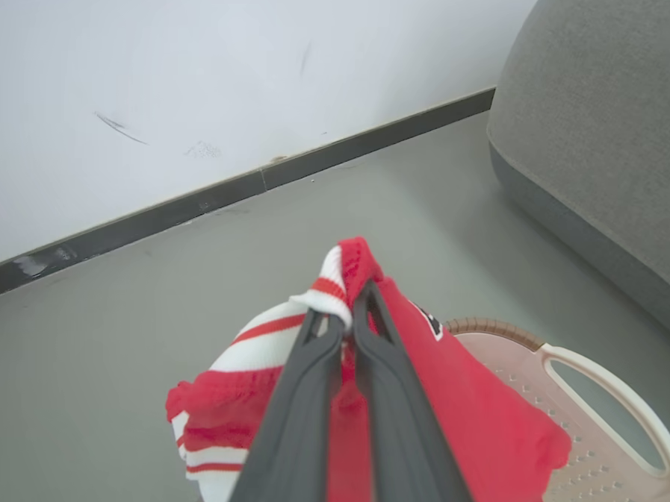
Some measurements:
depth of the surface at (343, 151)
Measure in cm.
around 70.4 cm
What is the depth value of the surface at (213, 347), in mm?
around 485 mm
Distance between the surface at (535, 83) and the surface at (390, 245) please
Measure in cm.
around 28.9 cm
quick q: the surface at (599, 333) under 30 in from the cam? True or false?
true
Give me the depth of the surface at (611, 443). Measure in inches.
around 9.5 in
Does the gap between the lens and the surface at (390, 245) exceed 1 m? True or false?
false
